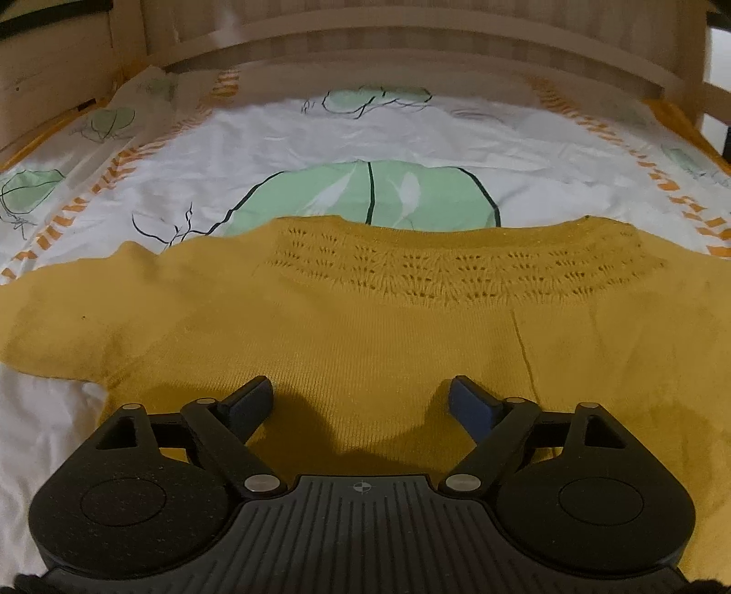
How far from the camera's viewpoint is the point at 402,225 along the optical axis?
9.01 inches

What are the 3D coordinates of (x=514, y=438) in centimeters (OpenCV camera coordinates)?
(3.9, 3.4, 7.6)

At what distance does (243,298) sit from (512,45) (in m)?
0.983

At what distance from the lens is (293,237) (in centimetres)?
22.3

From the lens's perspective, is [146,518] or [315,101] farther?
[315,101]

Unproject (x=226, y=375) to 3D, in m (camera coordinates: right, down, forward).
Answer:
(-0.059, 0.031, 0.139)

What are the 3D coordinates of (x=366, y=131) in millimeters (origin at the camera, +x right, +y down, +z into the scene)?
(6, -224, 397)

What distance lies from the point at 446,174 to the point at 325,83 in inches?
22.98

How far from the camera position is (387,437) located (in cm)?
11.6

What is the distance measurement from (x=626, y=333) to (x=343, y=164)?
0.255 meters

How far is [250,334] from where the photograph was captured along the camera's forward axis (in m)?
0.157

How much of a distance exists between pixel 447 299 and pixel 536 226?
10.2 cm

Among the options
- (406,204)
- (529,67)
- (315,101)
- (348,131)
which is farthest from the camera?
(529,67)

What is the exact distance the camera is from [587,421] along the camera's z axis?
0.078 metres

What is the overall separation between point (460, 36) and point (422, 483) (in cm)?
101.3

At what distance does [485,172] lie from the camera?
25.9 cm

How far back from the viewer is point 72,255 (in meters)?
0.233

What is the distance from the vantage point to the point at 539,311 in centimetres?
15.2

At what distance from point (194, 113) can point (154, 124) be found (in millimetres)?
103

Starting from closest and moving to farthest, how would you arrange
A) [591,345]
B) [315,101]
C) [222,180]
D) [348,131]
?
[591,345] → [222,180] → [348,131] → [315,101]

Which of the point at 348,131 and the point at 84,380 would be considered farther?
the point at 348,131

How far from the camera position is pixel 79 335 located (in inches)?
6.16

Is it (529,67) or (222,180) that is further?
(529,67)
